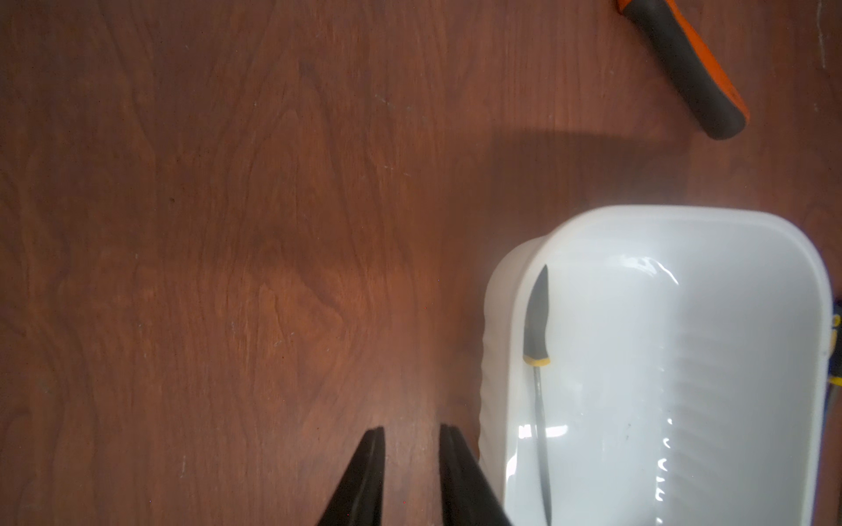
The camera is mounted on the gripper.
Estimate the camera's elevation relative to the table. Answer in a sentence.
The lens's height over the table is 18.0 centimetres.
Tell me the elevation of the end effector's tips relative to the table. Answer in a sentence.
The fingertips are 8.8 centimetres off the table.
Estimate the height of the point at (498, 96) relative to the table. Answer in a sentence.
Measured up from the table, the point at (498, 96) is at 0.0 centimetres.
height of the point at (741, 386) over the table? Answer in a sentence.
Measured up from the table, the point at (741, 386) is at 2.5 centimetres.
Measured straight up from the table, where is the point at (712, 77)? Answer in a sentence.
Relative to the table, the height of the point at (712, 77) is 1.7 centimetres.
